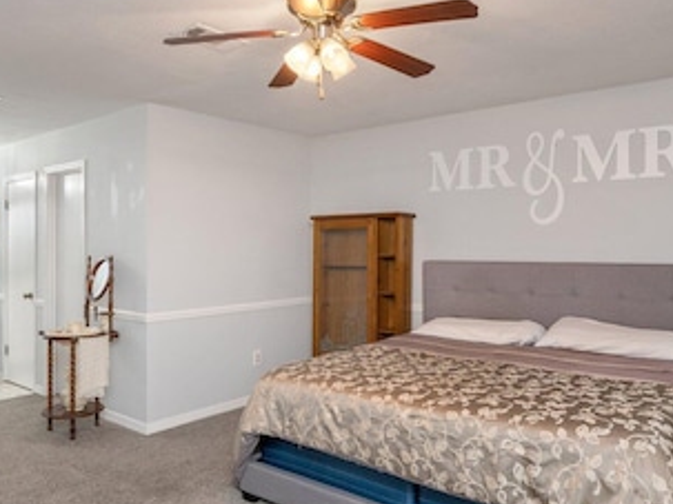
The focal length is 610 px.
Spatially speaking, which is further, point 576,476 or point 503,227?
point 503,227

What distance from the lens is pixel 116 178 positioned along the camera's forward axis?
15.3 ft

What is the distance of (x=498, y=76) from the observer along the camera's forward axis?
3.92 metres

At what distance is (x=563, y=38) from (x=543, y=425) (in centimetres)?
200

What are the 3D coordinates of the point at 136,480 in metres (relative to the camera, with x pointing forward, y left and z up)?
(3.51, 1.20, -1.36)

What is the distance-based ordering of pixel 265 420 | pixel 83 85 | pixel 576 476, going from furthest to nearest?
1. pixel 83 85
2. pixel 265 420
3. pixel 576 476

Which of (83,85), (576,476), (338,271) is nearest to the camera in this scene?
(576,476)

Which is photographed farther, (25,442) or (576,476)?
(25,442)

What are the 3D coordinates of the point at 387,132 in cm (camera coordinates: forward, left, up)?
(540, -42, 105)

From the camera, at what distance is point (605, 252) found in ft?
14.2

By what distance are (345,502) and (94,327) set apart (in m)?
2.81

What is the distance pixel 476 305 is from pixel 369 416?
7.38ft

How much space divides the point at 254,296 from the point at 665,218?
123 inches

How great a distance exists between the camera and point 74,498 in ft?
10.6

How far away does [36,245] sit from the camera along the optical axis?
554cm

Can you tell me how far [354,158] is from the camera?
563 cm

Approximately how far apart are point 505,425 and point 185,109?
11.1 feet

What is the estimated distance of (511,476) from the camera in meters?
2.33

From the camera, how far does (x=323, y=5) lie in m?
2.28

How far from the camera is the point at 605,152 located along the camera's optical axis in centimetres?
430

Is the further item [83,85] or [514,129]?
[514,129]

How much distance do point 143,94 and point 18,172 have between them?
7.78ft

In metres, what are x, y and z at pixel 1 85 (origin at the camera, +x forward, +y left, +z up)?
(3.82, 2.18, 1.08)
